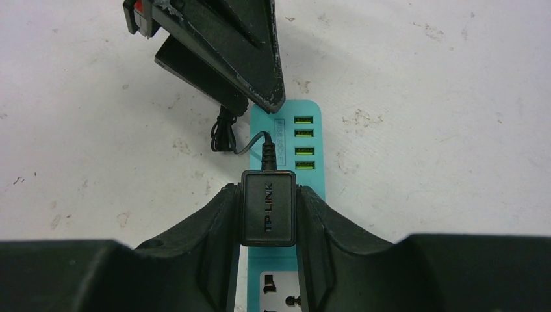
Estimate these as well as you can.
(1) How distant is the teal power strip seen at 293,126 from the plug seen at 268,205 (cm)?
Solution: Approx. 7.5 cm
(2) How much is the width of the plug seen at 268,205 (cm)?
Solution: Approx. 2.4 cm
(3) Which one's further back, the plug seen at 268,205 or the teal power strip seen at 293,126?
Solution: The teal power strip
